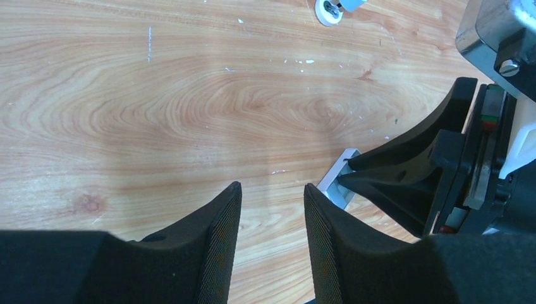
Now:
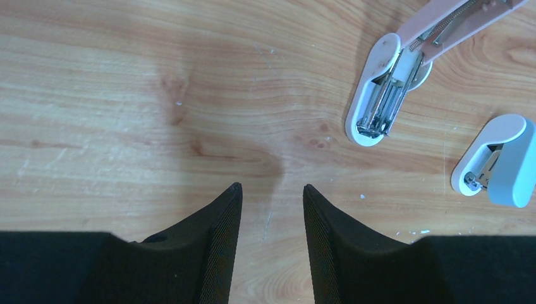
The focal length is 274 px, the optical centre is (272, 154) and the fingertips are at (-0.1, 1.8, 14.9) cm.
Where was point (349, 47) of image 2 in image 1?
out of view
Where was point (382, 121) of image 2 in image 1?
out of view
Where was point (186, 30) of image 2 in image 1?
out of view
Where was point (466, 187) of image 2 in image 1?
[328, 14]
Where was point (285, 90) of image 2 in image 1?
out of view
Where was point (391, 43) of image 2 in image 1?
out of view
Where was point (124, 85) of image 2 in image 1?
out of view
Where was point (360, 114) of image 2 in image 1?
out of view
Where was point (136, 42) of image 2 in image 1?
out of view
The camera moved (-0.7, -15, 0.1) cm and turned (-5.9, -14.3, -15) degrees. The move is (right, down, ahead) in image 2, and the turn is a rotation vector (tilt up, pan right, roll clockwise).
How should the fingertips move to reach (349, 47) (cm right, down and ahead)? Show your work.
In image 1: out of view, so can't triangulate
Depth by eye ≈ 16.7 cm
Right of the camera = (x - centre x) × depth / focal length = (349 - 272) × 16.7 / 274 = 4.7 cm
Down from the camera = (y - centre y) × depth / focal length = (47 - 154) × 16.7 / 274 = -6.5 cm
From the fingertips = (right, down, depth) - fingertips = (4.7, -6.5, 16.7) - (-0.1, 1.8, 14.9) = (4.8, -8.3, 1.8) cm
Would closing now pinch that exact spot? no
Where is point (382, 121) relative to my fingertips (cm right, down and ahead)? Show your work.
In image 1: out of view, so can't triangulate
Depth by eye ≈ 16.7 cm
Right of the camera = (x - centre x) × depth / focal length = (382 - 272) × 16.7 / 274 = 6.7 cm
Down from the camera = (y - centre y) × depth / focal length = (121 - 154) × 16.7 / 274 = -2.0 cm
From the fingertips = (right, down, depth) - fingertips = (6.7, -2.0, 16.7) - (-0.1, 1.8, 14.9) = (6.8, -3.8, 1.8) cm
Would closing now pinch that exact spot? no
